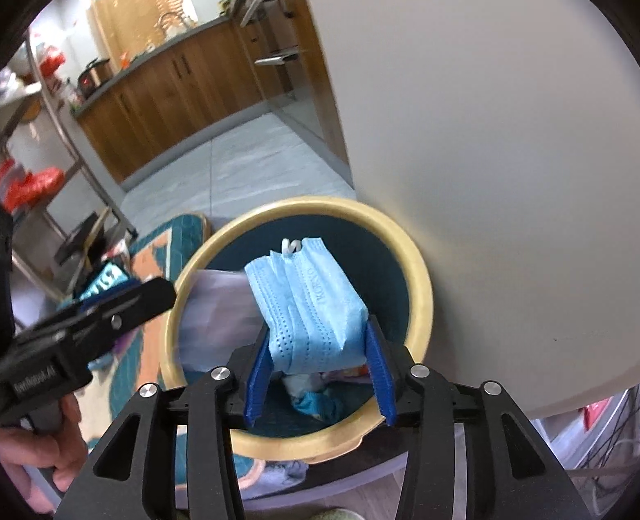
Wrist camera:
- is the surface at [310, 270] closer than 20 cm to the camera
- yes
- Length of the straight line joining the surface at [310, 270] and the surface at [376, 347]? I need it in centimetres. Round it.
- roughly 5 cm
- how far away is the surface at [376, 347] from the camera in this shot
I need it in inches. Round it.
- roughly 4 in
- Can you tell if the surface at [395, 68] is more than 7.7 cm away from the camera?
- yes
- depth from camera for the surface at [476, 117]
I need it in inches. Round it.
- roughly 3 in
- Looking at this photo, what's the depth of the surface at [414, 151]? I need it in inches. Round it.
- roughly 6 in
